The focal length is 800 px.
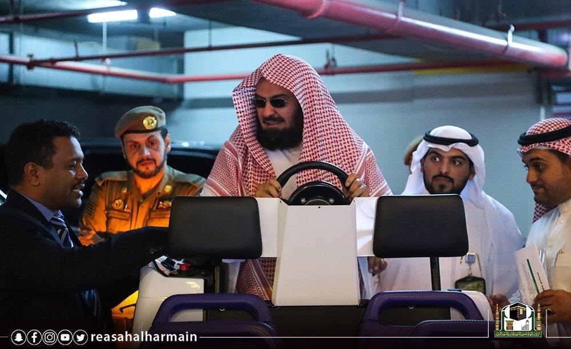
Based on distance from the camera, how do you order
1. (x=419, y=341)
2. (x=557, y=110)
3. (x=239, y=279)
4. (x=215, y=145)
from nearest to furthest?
(x=419, y=341) < (x=239, y=279) < (x=215, y=145) < (x=557, y=110)

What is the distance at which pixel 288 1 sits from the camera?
519 cm

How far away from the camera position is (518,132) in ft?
31.1

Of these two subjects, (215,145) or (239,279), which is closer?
(239,279)

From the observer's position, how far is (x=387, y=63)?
1046 cm

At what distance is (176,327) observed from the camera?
7.32 feet

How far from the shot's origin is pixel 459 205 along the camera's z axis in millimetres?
2436

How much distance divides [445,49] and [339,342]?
6.47m

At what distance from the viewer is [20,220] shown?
7.98 feet

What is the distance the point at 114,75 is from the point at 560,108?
544 centimetres

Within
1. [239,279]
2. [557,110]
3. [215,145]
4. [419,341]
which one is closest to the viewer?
[419,341]

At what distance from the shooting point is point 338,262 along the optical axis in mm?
2451

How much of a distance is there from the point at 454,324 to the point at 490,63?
6709mm

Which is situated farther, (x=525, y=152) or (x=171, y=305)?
(x=525, y=152)

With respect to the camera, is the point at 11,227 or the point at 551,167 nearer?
the point at 11,227

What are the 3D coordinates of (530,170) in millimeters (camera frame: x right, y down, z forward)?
(963, -16, 3129)

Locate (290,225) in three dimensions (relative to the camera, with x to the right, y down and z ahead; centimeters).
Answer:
(1, 16, 246)

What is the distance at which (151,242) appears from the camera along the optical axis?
2.44 m

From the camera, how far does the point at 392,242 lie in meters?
2.44

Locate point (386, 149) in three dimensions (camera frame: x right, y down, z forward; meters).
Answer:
(1.33, -0.32, 10.54)

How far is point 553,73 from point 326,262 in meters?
7.20

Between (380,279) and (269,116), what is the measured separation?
1.05 m

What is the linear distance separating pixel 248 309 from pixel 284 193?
2.84ft
